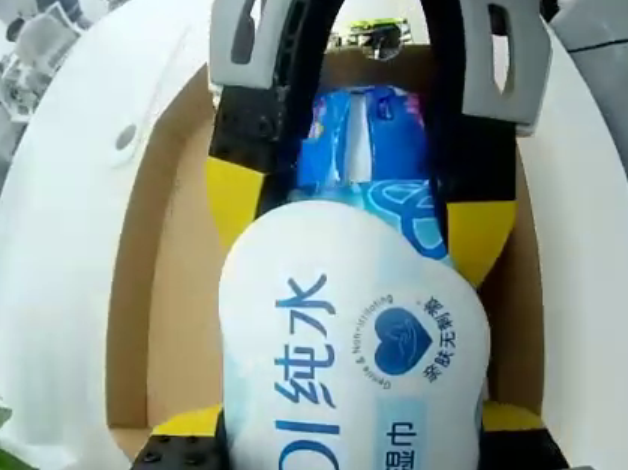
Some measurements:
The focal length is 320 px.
viewer distance to pixel 496,431 = 6.7 cm
real distance the wipes pack at 351,371 to the open shoe box at 155,267 = 24.8 cm
larger camera distance the wipes pack at 351,371 or the open shoe box at 155,267 = The open shoe box
depth to pixel 210,469 = 6.0 cm
pixel 291,204 camera distance = 9.1 cm
pixel 400,12 camera range = 33.7 cm
